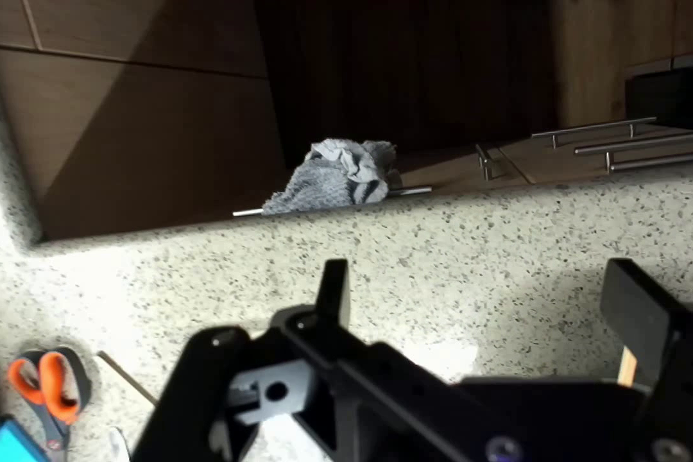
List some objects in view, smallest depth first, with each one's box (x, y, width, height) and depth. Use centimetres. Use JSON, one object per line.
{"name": "orange-handled scissors", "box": [8, 347, 83, 114], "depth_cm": 43.9}
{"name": "gray cloth towel", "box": [262, 139, 136, 76], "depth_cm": 46.1}

